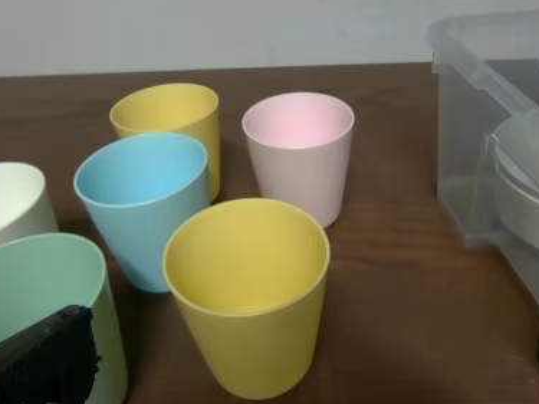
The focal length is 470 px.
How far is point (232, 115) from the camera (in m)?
0.493
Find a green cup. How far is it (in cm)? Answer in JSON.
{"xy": [40, 275], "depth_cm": 23.3}
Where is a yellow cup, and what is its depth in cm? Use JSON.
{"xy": [249, 249], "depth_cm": 25.3}
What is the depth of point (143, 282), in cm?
29.4
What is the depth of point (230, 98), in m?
0.529
